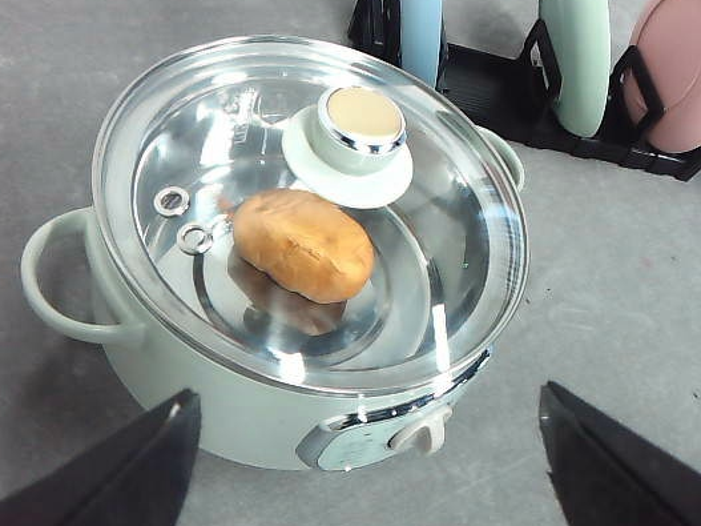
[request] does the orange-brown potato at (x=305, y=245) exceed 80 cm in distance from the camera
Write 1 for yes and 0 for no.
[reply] 0
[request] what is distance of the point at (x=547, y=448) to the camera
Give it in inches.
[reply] 4.7 in
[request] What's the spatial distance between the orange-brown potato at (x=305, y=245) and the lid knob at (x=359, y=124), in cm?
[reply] 9.7 cm
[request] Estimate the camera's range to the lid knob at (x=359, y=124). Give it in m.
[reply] 0.292 m
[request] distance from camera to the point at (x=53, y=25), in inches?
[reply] 21.4 in
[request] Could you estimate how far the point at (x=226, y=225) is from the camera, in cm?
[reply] 40.4 cm
